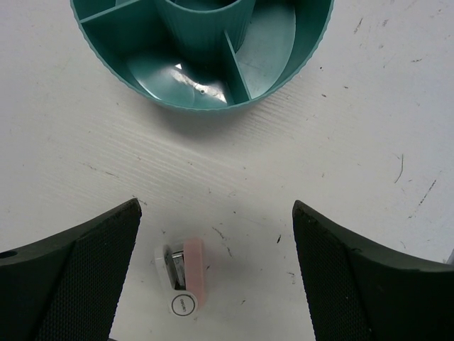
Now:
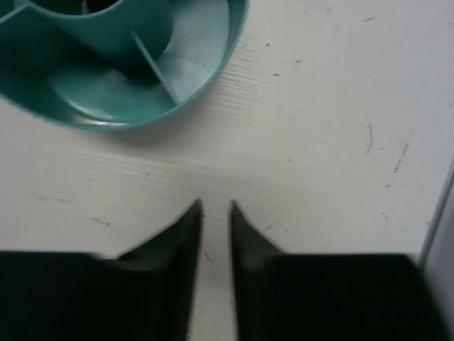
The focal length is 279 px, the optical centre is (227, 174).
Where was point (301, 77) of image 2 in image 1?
[346, 102]
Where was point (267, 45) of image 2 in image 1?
[321, 68]
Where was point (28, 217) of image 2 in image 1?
[75, 182]
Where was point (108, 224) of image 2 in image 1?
[145, 203]
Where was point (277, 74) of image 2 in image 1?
[325, 95]
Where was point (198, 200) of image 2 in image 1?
[233, 197]
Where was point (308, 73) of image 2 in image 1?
[353, 99]
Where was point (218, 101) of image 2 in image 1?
[268, 110]
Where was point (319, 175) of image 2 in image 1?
[347, 194]
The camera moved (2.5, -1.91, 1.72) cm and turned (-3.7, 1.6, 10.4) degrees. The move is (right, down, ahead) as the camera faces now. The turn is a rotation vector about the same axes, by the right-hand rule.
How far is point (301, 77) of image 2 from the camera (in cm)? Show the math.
Match in image 1: (346, 102)
Lens distortion: small
Without the rotation = (346, 102) rotated by (3.7, -1.6, -10.4) degrees = (323, 63)
Disparity in x = 323 − 301 = 22 px
Pixels from centre = 323 − 227 = 96 px
Depth = (focal length × move right − pixels from centre × move ahead) / disparity = (279 × 2.5 − 96 × 1.72) / 22 = (697.5 − 165.12) / 22 = 532.38 / 22 = 24.2 cm
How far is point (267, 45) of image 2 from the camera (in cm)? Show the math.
Match in image 1: (321, 68)
Lens distortion: small
Without the rotation = (321, 68) rotated by (3.7, -1.6, -10.4) degrees = (292, 33)
Disparity in x = 292 − 267 = 25 px
Pixels from centre = 292 − 227 = 65 px
Depth = (focal length × move right − pixels from centre × move ahead) / disparity = (279 × 2.5 − 65 × 1.72) / 25 = (697.5 − 111.8) / 25 = 585.7 / 25 = 23.4 cm
